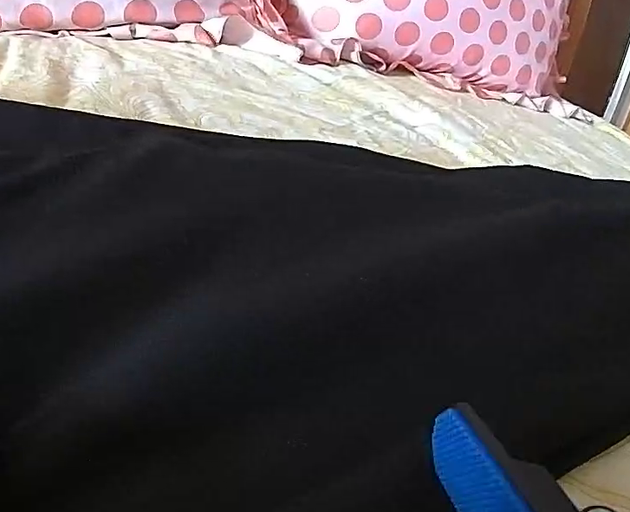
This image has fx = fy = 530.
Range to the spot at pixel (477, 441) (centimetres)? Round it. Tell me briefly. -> Somewhere near 10 centimetres.
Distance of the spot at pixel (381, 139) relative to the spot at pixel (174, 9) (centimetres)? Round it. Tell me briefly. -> Approximately 23 centimetres.
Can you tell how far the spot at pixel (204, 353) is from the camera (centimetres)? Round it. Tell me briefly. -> 13 centimetres from the camera.
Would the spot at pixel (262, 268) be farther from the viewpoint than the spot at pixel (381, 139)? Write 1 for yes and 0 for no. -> 0
